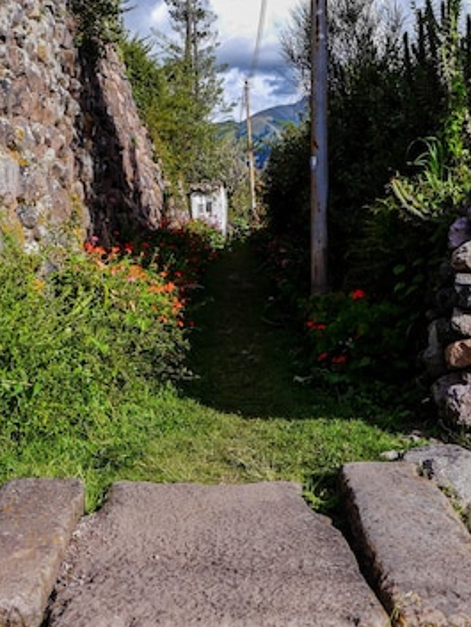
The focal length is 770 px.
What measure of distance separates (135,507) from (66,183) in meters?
4.07

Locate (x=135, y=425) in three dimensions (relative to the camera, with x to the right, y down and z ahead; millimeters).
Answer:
(-546, 606, 4306)

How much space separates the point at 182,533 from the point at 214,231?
12560mm

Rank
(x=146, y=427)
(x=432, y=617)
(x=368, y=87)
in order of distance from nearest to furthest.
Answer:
(x=432, y=617) → (x=146, y=427) → (x=368, y=87)

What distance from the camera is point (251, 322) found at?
736cm

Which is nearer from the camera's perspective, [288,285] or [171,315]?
[171,315]

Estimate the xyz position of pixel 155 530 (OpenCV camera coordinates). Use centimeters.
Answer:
(-28, 76, 281)

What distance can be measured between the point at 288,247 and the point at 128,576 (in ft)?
22.0

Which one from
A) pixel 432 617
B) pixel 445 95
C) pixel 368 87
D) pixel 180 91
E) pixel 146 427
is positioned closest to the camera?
pixel 432 617

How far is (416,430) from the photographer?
4.06 m

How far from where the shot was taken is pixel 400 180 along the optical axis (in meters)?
5.13

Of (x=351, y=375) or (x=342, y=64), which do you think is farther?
(x=342, y=64)

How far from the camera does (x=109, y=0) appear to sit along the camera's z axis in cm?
759

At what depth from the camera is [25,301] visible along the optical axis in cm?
426

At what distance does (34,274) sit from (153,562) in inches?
111

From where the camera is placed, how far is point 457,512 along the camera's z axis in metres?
3.19

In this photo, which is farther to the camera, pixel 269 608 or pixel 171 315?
pixel 171 315

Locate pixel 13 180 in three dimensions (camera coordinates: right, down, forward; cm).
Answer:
(-150, -90, 516)

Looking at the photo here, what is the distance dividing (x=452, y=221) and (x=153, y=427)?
2.12m

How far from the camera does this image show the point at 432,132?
6.02 m

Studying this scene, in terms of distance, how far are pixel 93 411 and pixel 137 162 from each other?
21.7 ft

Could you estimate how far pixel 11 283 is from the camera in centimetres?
433

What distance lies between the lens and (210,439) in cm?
413
